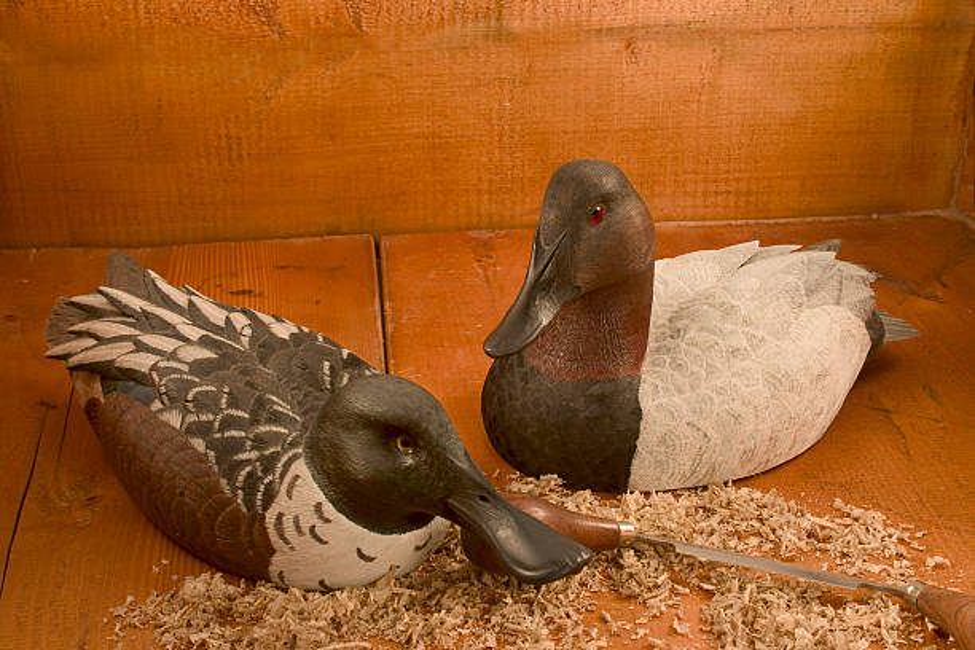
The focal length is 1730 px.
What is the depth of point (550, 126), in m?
1.438
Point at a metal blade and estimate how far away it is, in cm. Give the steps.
Position in the image: (770, 566)
Edges: (633, 537), (907, 595)
Size in pixels = √((907 − 633)² + (595 − 537)²) = 280 px
Actual size ≈ 16.3 cm
Distance = focal length × actual size / size in pixels = 1730 × 16.3 / 280 = 100.7 cm
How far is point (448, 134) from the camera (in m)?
1.432
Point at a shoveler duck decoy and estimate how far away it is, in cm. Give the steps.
Position in the image: (276, 440)
Edges: (46, 330), (563, 574)
Size in pixels = √((563 − 46)² + (574 − 330)²) = 572 px
Actual size ≈ 32.7 cm
Distance = focal length × actual size / size in pixels = 1730 × 32.7 / 572 = 98.9 cm
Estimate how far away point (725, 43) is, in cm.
141.8
